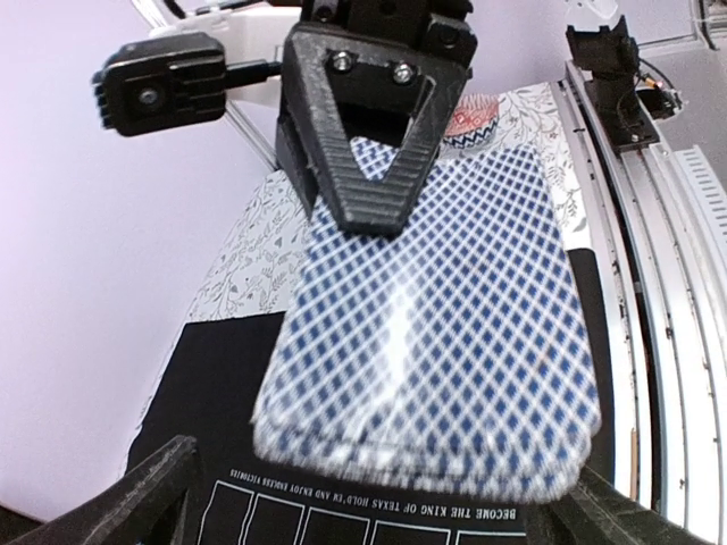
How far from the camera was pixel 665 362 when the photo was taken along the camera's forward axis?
0.248 metres

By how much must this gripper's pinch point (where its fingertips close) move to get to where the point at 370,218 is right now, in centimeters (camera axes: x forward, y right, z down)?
(0.0, 0.2, -6.4)

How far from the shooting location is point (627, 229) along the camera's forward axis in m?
0.355

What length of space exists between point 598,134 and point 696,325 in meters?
0.312

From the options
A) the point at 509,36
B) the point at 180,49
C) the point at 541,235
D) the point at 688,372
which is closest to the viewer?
the point at 541,235

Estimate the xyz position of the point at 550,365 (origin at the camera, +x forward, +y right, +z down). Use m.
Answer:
(0.065, 0.036, 0.018)

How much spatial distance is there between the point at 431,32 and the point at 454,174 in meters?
0.057

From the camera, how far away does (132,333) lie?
617mm

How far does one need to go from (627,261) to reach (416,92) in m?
0.341

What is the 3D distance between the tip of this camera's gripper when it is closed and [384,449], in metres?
0.036

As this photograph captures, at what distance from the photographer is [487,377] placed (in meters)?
0.069

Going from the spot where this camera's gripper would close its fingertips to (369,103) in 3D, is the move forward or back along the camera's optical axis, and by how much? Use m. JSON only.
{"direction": "forward", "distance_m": 0.032}

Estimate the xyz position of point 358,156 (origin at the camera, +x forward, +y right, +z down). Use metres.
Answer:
(0.115, -0.001, -0.034)

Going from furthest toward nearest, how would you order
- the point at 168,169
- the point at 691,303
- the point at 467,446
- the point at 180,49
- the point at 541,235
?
the point at 168,169, the point at 691,303, the point at 180,49, the point at 541,235, the point at 467,446

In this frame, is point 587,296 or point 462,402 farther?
point 587,296

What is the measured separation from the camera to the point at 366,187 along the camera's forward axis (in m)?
0.099

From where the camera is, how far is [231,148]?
88.3 cm

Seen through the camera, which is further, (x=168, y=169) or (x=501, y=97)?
(x=168, y=169)

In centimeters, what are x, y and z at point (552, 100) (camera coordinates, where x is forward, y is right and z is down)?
(54.5, 31.7, -27.5)

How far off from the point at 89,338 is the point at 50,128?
1.254ft

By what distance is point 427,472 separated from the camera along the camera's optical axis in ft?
0.202

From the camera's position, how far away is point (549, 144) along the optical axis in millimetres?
486

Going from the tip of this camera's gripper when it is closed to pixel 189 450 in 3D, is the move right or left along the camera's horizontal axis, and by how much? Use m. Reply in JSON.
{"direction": "left", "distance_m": 0.045}

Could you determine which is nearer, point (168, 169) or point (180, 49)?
point (180, 49)

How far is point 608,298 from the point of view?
32.2 centimetres

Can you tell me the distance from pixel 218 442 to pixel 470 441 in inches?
19.21

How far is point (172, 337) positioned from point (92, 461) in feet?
0.945
